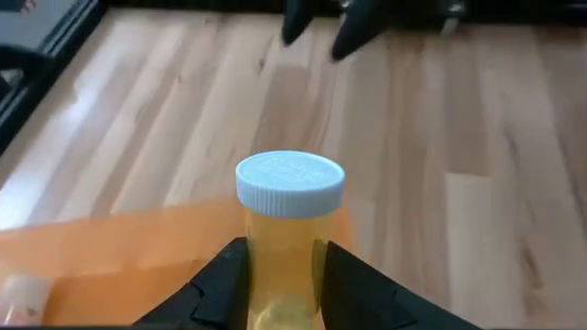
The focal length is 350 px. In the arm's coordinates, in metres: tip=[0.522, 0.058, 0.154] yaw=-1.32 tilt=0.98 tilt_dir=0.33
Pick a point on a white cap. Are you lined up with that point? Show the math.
White cap: pixel (290, 181)
Spot straight below the gripper: (287, 258)
Error right in the picture ≈ 0.003 m
Error up in the picture ≈ 0.004 m
Picture right, in the arm's axes = (cos(yaw), sin(yaw)) = (cos(-1.32), sin(-1.32)) = (0.248, -0.969)
Picture up, in the arm's axes = (-sin(yaw), cos(yaw)) = (0.969, 0.248)
Move = error right · picture right + error up · picture up = 0.003 · (0.248, -0.969) + 0.004 · (0.969, 0.248) = (0.005, -0.002) m
Goal = tip + move = (0.522, 0.058) + (0.005, -0.002) = (0.527, 0.056) m
Length of the move = √(0.005² + (-0.002)²) = 0.005 m
Lined up (within 0.02 m)? 0.005 < 0.02, so yes
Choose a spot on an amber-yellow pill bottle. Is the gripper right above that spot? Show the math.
Amber-yellow pill bottle: pixel (281, 269)
Spot straight below the gripper: (287, 258)
Error right in the picture ≈ -0.001 m
Error up in the picture ≈ -0.010 m
Picture right, in the arm's axes = (cos(yaw), sin(yaw)) = (cos(-1.32), sin(-1.32)) = (0.248, -0.969)
Picture up, in the arm's axes = (-sin(yaw), cos(yaw)) = (0.969, 0.248)
Move = error right · picture right + error up · picture up = -0.001 · (0.248, -0.969) + (-0.010) · (0.969, 0.248) = (-0.010, -0.002) m
Goal = tip + move = (0.522, 0.058) + (-0.010, -0.002) = (0.512, 0.056) m
Length of the move = √((-0.010)² + (-0.002)²) = 0.010 m
Lined up (within 0.02 m)? 0.010 < 0.02, so yes
